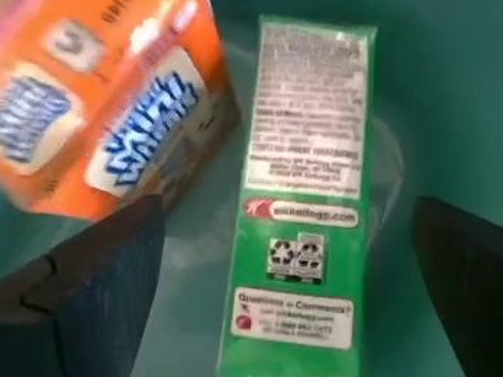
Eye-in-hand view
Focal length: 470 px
<question>whats the distance gripper tips -> the green box at (303, 197)
Measure in centimetres.</question>
<answer>3.6 cm</answer>
<question>I need the distance from the fingertips to the orange box at (77, 96). Measure in centimetres.</question>
<answer>5.8 cm</answer>
